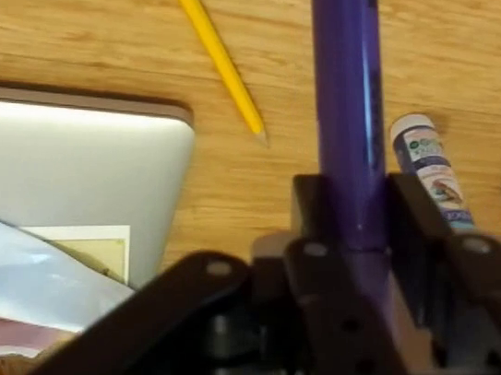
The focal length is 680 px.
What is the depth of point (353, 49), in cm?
16.8
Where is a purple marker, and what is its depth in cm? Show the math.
Location: (351, 131)
Edges: (315, 77), (379, 74)
Size in the image = sqrt((379 - 315)^2 + (77 - 74)^2) = 64 px
Actual size: about 1.6 cm
Depth = focal length * actual size / size in the image = 680 * 1.6 / 64 = 17.0 cm
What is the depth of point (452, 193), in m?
0.30
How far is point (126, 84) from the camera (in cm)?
30.7
